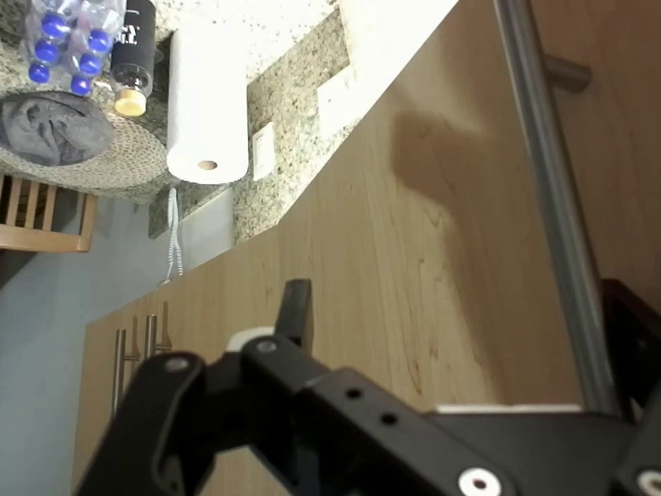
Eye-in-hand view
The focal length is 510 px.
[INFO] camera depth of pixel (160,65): 1.122 m.
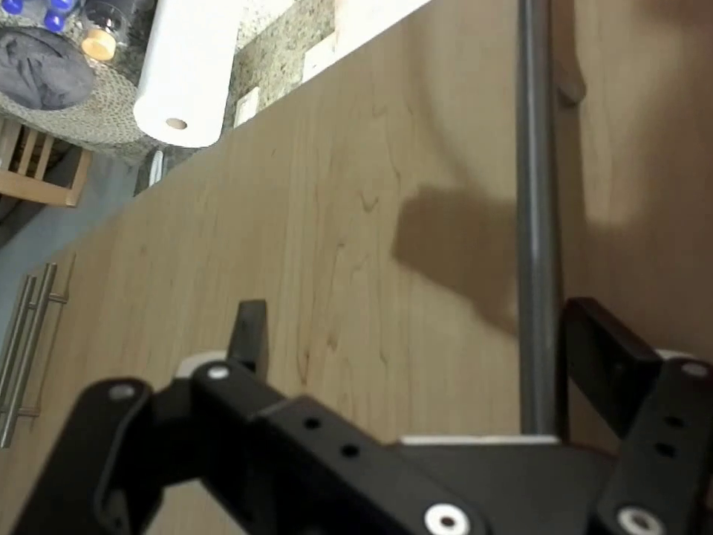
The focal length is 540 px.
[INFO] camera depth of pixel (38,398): 0.573 m.
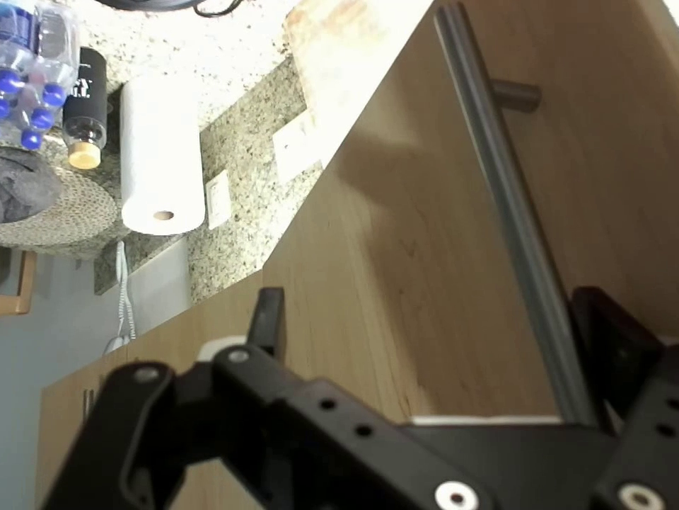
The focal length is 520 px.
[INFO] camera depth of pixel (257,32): 0.998 m.
